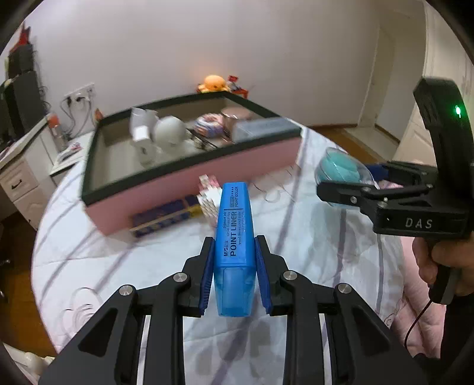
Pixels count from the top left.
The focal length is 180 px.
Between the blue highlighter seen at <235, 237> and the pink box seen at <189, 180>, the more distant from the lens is the pink box.
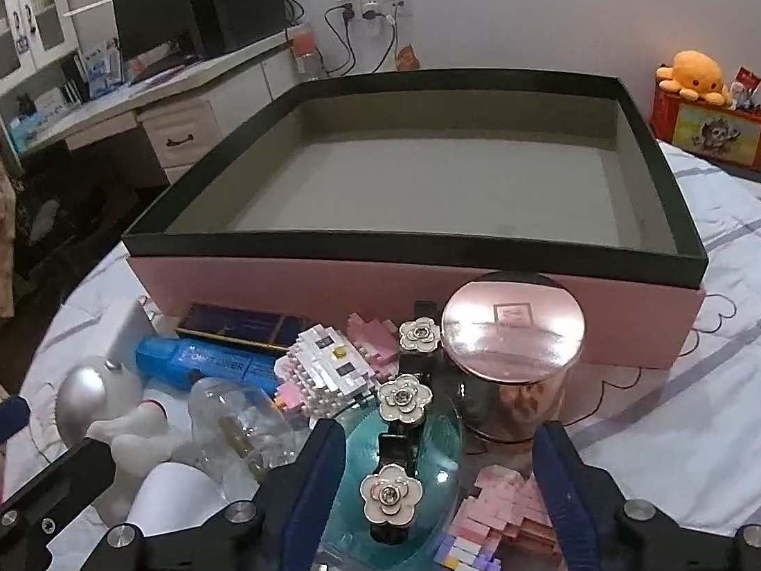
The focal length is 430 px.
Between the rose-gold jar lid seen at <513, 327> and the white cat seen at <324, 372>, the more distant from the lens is the white cat.
